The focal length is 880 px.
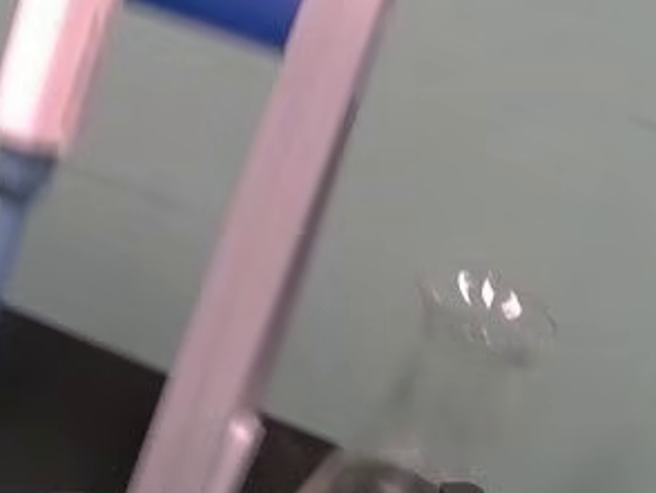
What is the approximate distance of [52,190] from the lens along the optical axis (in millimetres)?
725

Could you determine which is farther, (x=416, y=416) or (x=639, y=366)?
(x=639, y=366)

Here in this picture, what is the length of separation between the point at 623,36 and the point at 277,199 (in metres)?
0.426

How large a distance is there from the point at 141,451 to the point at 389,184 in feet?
1.093

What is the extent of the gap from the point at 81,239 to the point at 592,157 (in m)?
0.408

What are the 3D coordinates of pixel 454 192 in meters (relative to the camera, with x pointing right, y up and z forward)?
(0.089, 0.039, 0.655)

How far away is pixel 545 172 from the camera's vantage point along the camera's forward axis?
0.636 m

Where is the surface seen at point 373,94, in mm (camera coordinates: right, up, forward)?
(31, 109, 639)

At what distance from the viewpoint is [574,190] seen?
2.089ft

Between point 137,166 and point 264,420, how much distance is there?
1.067 feet

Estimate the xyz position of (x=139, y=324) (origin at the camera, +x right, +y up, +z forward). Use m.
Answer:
(-0.163, -0.067, 0.746)

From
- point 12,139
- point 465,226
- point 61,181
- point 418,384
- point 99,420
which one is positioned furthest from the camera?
point 61,181

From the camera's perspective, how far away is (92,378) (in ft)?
1.381

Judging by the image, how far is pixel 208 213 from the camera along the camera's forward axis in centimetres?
69.7

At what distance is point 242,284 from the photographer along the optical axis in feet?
0.812

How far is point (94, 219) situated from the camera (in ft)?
2.376

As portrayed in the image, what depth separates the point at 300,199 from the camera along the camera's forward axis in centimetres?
24.3

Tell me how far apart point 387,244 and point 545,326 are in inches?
16.08

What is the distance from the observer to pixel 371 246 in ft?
2.237

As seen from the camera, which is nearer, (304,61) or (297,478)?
(304,61)

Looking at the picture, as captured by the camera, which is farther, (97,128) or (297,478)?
(97,128)

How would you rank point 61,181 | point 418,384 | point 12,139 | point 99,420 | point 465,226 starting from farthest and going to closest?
1. point 61,181
2. point 465,226
3. point 99,420
4. point 418,384
5. point 12,139

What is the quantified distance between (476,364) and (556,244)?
1.353ft
